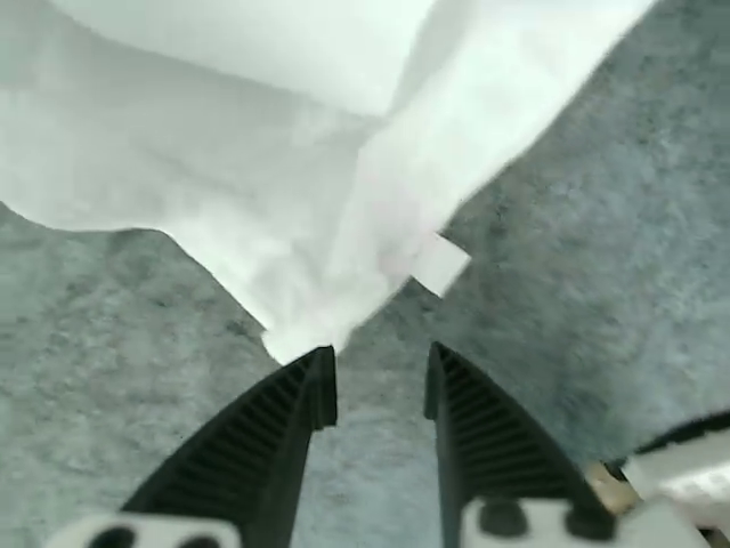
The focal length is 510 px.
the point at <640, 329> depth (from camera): 18.8 centimetres
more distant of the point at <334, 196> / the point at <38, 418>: the point at <38, 418>
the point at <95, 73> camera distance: 13.8 centimetres
